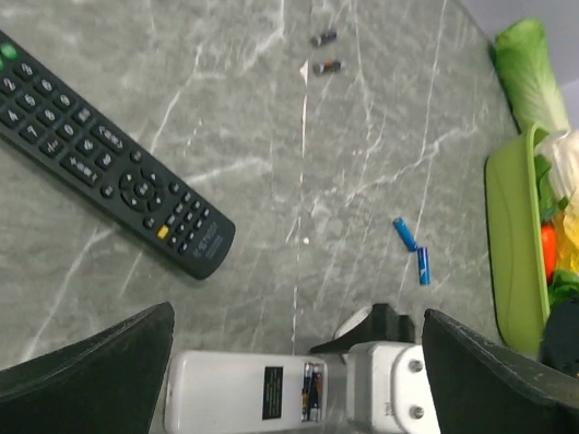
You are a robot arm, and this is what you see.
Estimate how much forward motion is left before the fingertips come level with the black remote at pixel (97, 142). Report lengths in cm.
In the gripper's forward direction, the gap from the tips to the black remote at pixel (97, 142) measures 12.5 cm.
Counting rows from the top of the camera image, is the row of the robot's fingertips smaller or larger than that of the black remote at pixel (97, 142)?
The row number is larger for the robot's fingertips.
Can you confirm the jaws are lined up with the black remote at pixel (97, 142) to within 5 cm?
no
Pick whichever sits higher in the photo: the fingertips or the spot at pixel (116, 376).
In the photo, the fingertips appear higher than the spot at pixel (116, 376).
